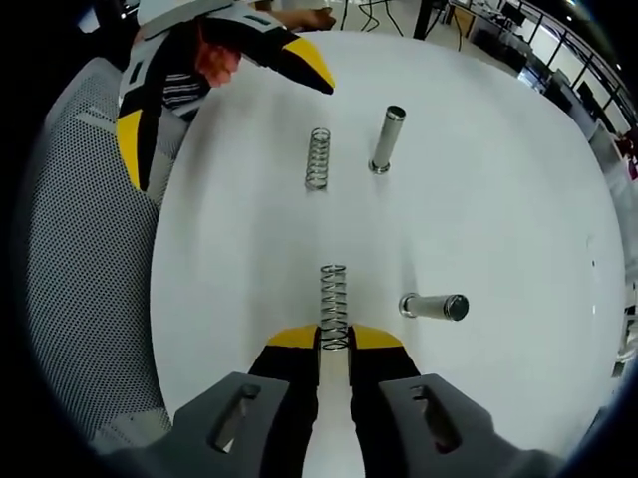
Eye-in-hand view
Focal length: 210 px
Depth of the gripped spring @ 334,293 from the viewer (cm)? I'd estimate 12.8 cm.
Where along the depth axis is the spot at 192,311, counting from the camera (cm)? The camera is 12.5 cm from the spot at 192,311.
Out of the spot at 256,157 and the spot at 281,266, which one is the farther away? The spot at 256,157 is the farther one.
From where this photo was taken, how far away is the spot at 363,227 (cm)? 14.2 cm.
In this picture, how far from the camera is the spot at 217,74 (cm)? Around 12.3 cm.
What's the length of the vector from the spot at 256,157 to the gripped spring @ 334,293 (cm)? Roughly 12.5 cm in a straight line.
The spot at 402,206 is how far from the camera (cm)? The camera is 14.6 cm from the spot at 402,206.
